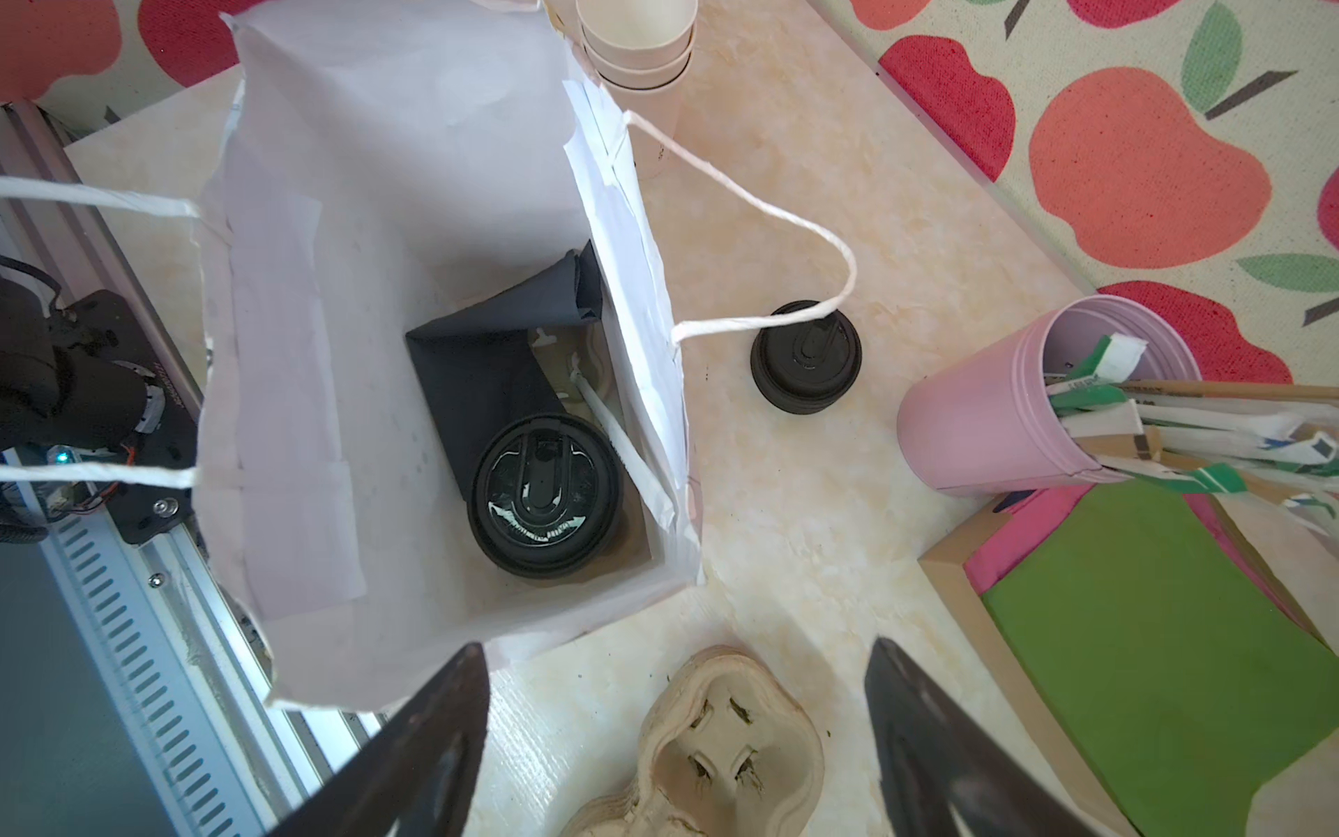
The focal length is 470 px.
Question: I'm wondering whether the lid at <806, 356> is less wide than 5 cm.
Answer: nope

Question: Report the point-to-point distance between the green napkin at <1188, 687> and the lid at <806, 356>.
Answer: Looks like 35.9 cm.

